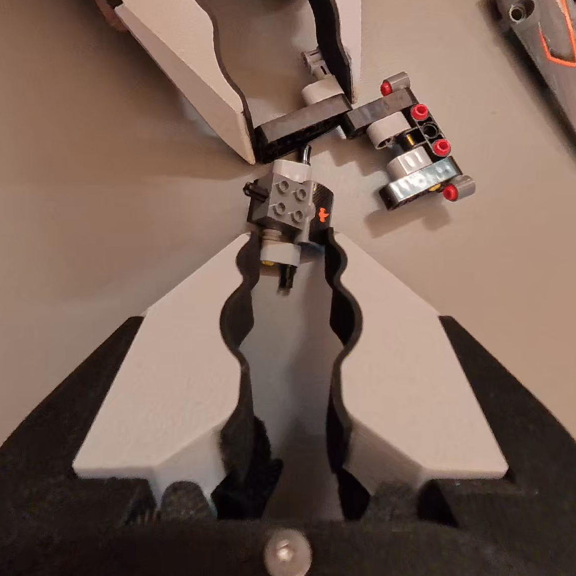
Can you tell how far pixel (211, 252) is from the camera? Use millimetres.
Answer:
approximately 155 millimeters
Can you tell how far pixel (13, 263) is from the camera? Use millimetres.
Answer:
approximately 152 millimeters
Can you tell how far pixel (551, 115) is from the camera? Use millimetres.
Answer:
approximately 169 millimeters
